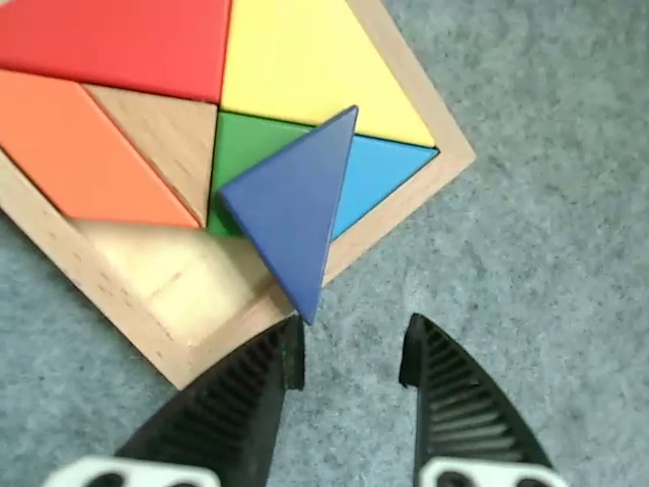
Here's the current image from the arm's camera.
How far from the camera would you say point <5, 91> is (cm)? 11.6
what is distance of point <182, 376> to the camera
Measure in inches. 5.5
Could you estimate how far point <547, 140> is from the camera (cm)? 17.1
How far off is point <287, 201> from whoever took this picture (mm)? 130
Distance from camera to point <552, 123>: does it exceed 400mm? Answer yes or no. no
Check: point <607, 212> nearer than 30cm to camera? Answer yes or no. yes
